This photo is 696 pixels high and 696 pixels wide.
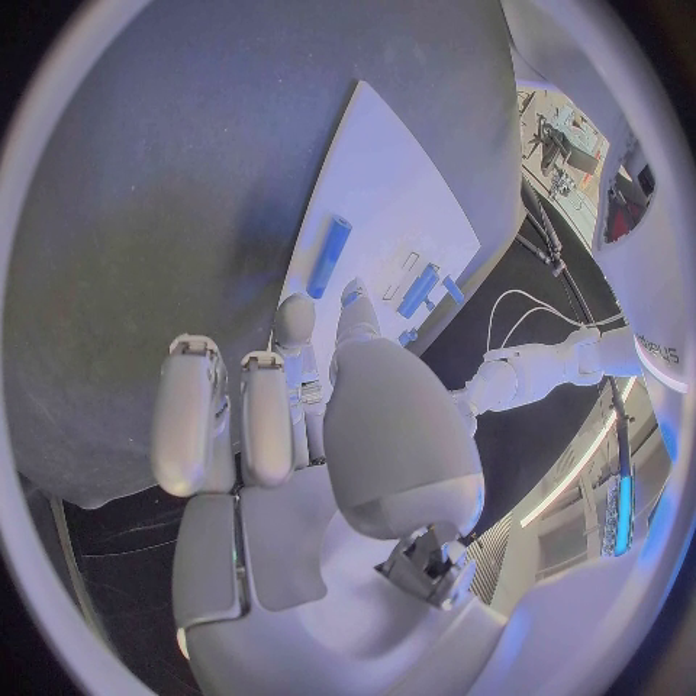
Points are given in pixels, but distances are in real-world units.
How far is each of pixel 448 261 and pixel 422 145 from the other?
0.202m

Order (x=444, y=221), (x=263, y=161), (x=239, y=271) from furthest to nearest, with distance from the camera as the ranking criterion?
1. (x=444, y=221)
2. (x=239, y=271)
3. (x=263, y=161)

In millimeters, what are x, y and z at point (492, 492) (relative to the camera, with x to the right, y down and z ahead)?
(646, 499, 594)

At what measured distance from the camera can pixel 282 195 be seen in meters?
0.093

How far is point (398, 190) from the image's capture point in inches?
5.13

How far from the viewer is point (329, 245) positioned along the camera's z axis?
0.119m

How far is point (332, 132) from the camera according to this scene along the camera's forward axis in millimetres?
81

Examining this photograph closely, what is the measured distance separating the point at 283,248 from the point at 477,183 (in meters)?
0.245

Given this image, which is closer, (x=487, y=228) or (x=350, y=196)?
(x=350, y=196)

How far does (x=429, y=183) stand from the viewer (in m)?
0.141

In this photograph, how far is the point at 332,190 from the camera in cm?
10.5

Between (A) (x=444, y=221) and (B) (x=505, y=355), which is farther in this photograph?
(B) (x=505, y=355)

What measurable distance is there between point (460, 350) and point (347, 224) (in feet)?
2.603

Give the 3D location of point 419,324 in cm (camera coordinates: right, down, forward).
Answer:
(17.8, -4.0, 41.8)

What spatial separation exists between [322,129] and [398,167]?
0.213 feet

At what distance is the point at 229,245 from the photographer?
95 millimetres

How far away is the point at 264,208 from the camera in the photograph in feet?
0.303

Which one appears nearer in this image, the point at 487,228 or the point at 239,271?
the point at 239,271

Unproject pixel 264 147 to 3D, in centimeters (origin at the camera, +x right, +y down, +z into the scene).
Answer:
(-3.6, -7.5, 7.0)

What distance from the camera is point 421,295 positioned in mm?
220

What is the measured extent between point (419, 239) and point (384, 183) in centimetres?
8.9

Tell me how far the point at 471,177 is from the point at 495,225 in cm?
22.3

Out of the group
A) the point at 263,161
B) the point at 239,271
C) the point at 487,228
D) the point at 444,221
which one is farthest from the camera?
the point at 487,228
